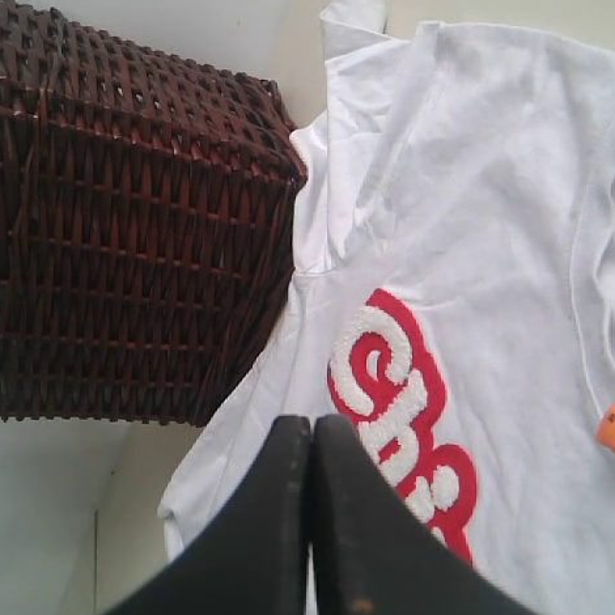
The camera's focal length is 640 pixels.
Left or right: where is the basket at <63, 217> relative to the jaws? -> left
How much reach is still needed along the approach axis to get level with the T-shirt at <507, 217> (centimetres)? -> 18.9 centimetres
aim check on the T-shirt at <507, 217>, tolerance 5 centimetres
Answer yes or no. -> no
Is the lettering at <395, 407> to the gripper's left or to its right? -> right
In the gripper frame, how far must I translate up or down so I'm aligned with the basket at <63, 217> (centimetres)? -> 3.5 centimetres down
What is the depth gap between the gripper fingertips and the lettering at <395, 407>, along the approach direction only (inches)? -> 8.1 inches
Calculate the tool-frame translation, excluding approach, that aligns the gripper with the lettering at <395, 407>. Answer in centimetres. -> 4.9 centimetres right and 11.1 centimetres down
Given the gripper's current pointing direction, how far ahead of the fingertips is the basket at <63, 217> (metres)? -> 0.326 metres
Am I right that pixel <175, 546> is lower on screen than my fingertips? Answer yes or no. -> yes
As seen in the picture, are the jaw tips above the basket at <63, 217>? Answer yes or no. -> no
